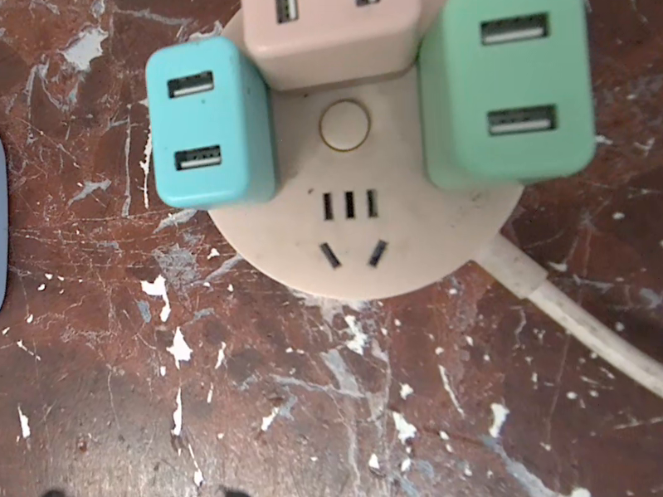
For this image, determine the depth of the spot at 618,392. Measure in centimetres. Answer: 21.2 cm
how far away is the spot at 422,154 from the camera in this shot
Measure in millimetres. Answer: 181 mm
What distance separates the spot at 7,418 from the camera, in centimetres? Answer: 22.8 cm
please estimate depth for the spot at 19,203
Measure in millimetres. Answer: 222 mm
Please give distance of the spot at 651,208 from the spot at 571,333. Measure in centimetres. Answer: 4.2 cm
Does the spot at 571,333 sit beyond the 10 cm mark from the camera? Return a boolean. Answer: true
